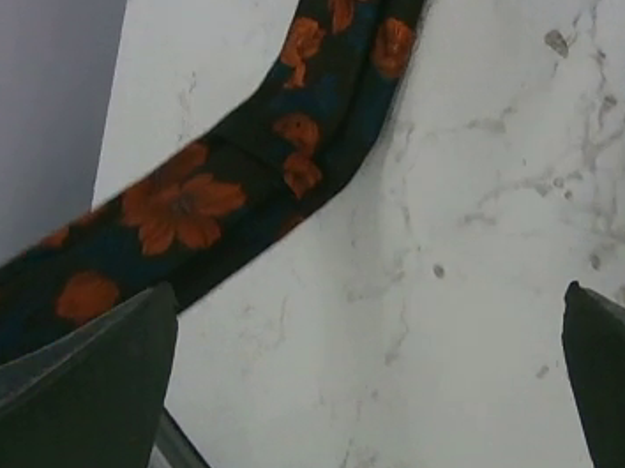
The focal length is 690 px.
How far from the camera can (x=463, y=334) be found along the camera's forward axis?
255 mm

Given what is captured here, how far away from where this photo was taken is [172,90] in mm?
396

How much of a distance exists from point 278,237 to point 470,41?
106 millimetres

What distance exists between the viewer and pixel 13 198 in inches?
20.81

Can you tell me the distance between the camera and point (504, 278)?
239 mm

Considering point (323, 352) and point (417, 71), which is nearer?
point (417, 71)

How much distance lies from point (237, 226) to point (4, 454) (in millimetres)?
180

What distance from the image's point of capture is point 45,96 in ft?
1.647

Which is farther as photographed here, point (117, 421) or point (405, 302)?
point (405, 302)

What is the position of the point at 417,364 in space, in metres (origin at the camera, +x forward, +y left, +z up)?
(0.273, -0.042, -0.052)

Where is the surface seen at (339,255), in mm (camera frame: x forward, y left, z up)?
(302, -12, -9)

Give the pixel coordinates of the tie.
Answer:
(329,46)

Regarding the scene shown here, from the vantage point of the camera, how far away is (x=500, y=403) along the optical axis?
0.804 ft

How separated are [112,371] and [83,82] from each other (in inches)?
17.22

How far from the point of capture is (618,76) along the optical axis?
7.90 inches

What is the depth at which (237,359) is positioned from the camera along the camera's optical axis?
1.209ft

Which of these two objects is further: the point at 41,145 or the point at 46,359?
the point at 41,145

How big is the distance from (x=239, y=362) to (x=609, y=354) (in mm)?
271
